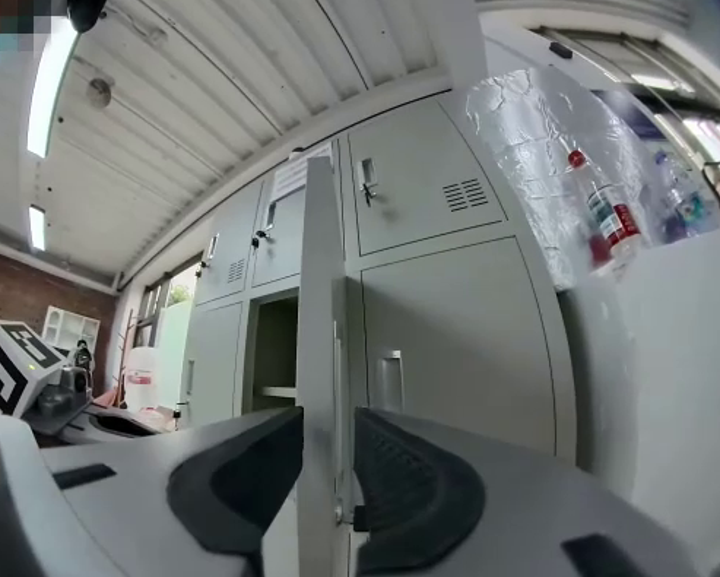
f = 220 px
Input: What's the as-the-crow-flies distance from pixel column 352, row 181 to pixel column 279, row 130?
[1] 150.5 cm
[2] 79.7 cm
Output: 1
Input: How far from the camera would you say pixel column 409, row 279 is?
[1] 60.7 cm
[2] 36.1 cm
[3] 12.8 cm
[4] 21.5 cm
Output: 2
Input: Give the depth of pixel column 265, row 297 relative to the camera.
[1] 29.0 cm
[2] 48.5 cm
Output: 2
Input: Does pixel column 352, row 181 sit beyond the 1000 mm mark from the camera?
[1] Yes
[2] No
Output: 2
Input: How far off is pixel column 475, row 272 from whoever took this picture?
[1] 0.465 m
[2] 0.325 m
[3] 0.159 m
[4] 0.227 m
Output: 2
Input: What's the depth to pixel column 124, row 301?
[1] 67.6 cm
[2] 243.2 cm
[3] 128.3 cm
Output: 2
